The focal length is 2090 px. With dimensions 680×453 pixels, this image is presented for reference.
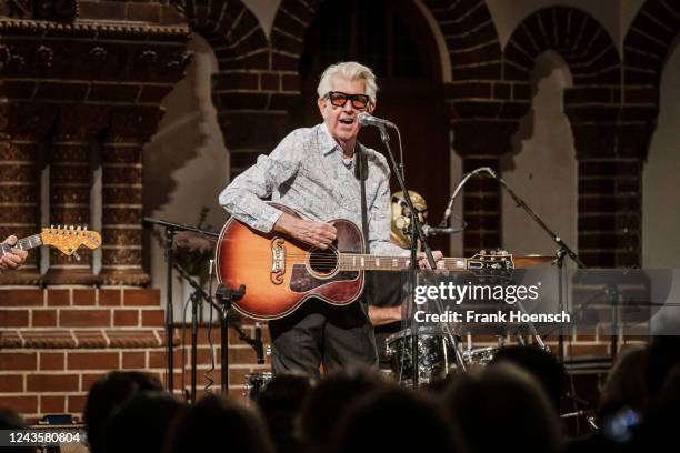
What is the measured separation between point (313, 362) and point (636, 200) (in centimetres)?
823

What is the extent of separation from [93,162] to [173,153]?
1.31 meters

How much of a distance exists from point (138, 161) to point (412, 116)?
3348 millimetres

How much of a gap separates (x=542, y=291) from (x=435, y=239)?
6553 mm

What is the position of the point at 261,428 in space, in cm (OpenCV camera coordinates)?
(-19, 49, 506)

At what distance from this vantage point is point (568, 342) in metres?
15.8

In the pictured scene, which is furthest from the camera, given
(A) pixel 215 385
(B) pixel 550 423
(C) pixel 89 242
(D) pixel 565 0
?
(D) pixel 565 0

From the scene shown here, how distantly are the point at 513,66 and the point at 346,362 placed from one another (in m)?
7.65

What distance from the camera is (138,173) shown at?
1451 cm

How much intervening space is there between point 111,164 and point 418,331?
399 cm

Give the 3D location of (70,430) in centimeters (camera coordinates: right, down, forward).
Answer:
(-131, 99, 1018)

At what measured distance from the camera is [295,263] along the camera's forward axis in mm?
9778

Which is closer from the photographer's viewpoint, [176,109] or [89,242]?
[89,242]

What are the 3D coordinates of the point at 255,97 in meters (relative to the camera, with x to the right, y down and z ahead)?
(-0.64, -0.98, 15.78)

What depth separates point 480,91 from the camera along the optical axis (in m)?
16.8

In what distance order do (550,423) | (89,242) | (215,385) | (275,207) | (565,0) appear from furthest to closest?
(565,0)
(215,385)
(89,242)
(275,207)
(550,423)

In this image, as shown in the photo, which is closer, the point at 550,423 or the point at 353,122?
the point at 550,423

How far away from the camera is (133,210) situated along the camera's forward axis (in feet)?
47.4

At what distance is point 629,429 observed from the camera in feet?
18.8

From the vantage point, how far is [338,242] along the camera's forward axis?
9.76 meters

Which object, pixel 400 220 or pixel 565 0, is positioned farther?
pixel 565 0

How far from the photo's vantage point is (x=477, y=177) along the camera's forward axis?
16.9m

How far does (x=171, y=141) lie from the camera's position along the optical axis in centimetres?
1581
